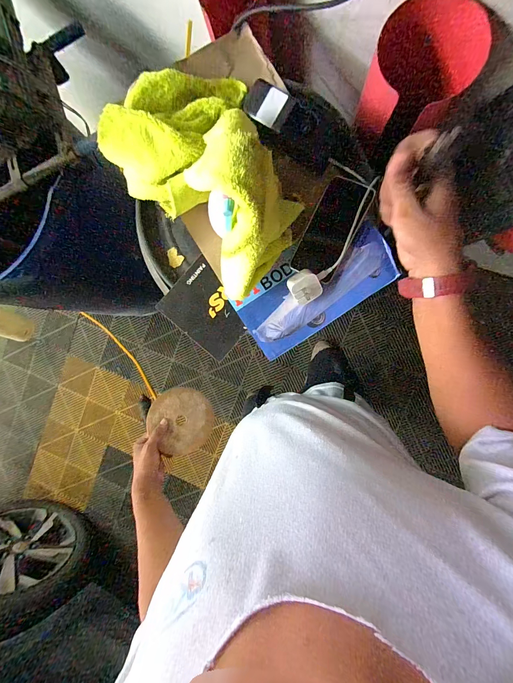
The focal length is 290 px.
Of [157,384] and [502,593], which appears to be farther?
[157,384]

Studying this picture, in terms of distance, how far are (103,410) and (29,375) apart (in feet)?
1.55

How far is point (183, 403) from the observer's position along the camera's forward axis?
67.6 cm

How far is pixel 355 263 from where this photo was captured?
1.599 ft

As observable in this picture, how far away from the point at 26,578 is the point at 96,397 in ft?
2.76

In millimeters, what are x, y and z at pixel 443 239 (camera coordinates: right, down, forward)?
(192, -105, 301)

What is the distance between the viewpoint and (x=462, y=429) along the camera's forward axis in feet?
1.16

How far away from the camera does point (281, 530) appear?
247mm

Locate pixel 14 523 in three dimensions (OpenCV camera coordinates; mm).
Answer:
(-1213, 915, 1469)

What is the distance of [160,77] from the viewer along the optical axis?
1.416ft

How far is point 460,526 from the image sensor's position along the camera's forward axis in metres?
0.20

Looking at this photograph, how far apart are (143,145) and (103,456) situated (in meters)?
1.70

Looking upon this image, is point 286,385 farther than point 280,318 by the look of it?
Yes

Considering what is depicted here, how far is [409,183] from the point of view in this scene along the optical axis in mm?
282

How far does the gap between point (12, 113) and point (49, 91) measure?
4.12 inches

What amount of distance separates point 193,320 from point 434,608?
1503 millimetres

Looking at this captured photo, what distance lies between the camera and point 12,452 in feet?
5.57

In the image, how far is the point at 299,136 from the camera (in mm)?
452

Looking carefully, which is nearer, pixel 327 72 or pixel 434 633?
pixel 434 633

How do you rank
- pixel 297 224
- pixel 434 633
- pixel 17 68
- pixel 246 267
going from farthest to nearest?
1. pixel 17 68
2. pixel 297 224
3. pixel 246 267
4. pixel 434 633

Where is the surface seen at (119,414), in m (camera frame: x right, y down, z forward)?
(-0.775, 0.416, 1.658)

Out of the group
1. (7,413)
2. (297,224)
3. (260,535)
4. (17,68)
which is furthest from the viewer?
(7,413)

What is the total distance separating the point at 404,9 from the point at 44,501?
229.3cm
